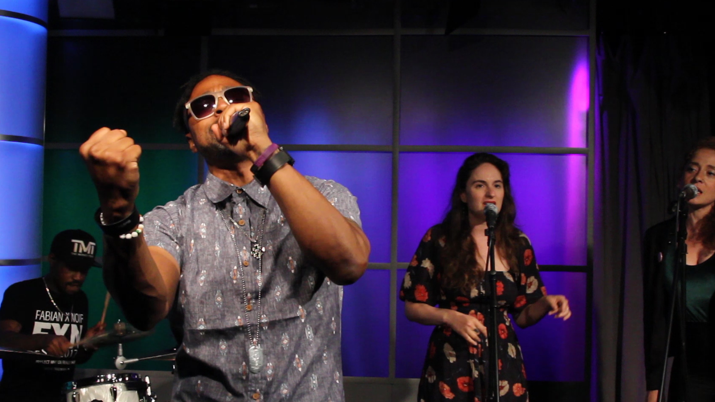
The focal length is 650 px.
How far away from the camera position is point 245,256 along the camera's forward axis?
57.5 inches

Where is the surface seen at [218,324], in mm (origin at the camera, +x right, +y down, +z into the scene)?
(-299, 267, 1399)

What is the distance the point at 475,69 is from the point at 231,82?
11.6 feet

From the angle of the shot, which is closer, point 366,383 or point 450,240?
point 450,240

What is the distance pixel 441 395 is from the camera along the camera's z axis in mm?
3085

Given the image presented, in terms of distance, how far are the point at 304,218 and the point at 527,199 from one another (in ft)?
12.5

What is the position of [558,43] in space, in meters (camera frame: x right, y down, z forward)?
(1.52, -1.20, 4.87)

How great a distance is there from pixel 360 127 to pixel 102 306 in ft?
7.87

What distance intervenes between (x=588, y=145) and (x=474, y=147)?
84cm

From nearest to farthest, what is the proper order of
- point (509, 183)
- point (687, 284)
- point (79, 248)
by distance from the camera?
point (687, 284) → point (509, 183) → point (79, 248)

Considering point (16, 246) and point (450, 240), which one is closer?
point (450, 240)

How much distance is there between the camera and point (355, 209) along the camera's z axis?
1.52 m

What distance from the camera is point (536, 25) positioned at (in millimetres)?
4867

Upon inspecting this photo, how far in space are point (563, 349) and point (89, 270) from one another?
3.62 meters

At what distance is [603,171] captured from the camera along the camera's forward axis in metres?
4.53

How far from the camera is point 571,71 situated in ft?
15.9

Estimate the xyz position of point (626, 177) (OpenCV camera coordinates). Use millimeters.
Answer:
(1844, -160, 4382)

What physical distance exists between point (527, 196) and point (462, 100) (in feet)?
2.89

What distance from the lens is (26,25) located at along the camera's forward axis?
4.78 meters

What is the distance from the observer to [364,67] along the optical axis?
4.98 metres

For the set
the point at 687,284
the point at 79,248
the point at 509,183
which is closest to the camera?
the point at 687,284

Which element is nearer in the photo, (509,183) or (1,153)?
(509,183)

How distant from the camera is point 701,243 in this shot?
3147mm
